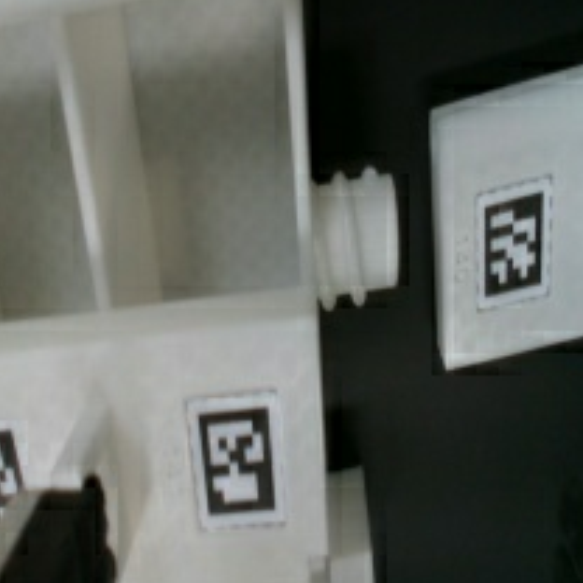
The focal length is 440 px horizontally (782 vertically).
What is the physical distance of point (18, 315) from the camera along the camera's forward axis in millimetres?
182

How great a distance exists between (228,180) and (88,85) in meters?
0.05

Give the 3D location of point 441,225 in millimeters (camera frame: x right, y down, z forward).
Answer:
(53, -13, 155)

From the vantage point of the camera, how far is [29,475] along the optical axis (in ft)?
0.43

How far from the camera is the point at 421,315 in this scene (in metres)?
0.18

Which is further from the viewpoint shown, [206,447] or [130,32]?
[130,32]

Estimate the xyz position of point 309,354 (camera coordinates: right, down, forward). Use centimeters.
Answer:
(0.5, 0.9, 11.8)

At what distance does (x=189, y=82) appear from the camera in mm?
159

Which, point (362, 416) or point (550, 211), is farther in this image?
point (362, 416)

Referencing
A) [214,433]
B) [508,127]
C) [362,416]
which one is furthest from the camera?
[362,416]

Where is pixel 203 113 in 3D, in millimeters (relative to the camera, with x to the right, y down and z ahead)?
(-32, -36, 161)

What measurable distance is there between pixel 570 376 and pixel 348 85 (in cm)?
11.4

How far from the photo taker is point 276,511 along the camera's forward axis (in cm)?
13.0

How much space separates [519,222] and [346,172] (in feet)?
0.20

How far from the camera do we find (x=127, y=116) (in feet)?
0.50

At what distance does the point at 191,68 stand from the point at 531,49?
0.389ft

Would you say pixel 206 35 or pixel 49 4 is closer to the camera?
pixel 49 4

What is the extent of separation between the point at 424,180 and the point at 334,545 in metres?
0.09

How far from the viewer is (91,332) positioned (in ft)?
0.41

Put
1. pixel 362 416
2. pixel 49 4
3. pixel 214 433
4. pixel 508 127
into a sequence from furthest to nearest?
1. pixel 362 416
2. pixel 508 127
3. pixel 214 433
4. pixel 49 4

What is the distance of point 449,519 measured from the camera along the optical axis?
0.648ft

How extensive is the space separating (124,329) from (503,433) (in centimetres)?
15.2

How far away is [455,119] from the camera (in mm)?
149
